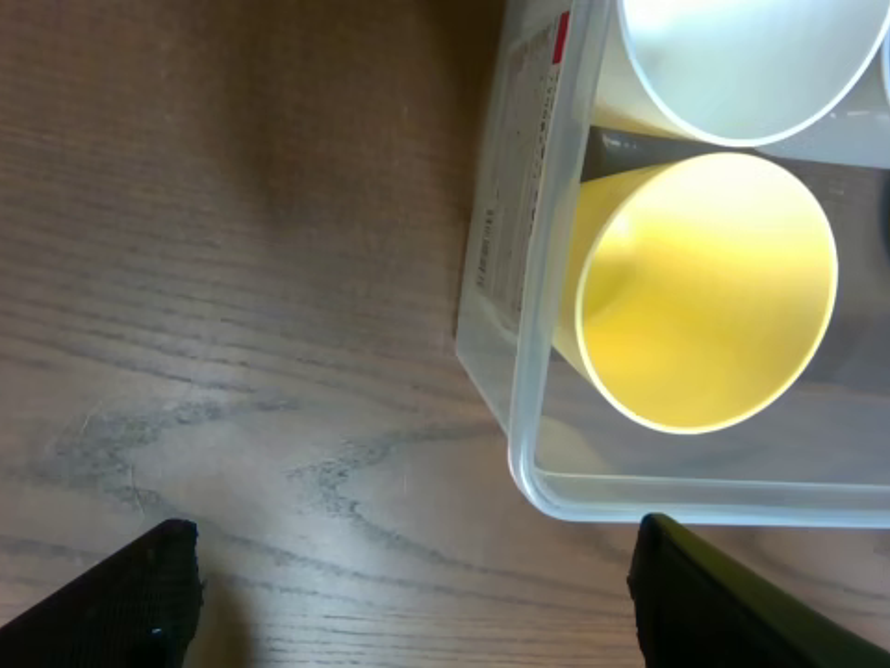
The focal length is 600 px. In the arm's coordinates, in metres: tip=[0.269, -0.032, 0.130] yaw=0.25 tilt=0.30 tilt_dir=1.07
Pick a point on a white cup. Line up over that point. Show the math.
White cup: pixel (725, 71)
Where the gripper would land: (323, 333)
Gap right in the image ≈ 0.098 m
Gap up in the image ≈ 0.086 m
Image right, in the arm's axes = (cos(yaw), sin(yaw)) = (cos(0.25), sin(0.25)) = (0.969, 0.247)
Image up, in the arm's axes = (-sin(yaw), cos(yaw)) = (-0.247, 0.969)
Move = gap right × image right + gap up × image up = 0.098 × (0.969, 0.247) + 0.086 × (-0.247, 0.969) = (0.074, 0.108) m
Goal = tip + move = (0.269, -0.032) + (0.074, 0.108) = (0.343, 0.076) m
Length of the move = √(0.074² + 0.108²) = 0.131 m
Lined up before the move (within 0.02 m)? 0.131 ≥ 0.02, so no
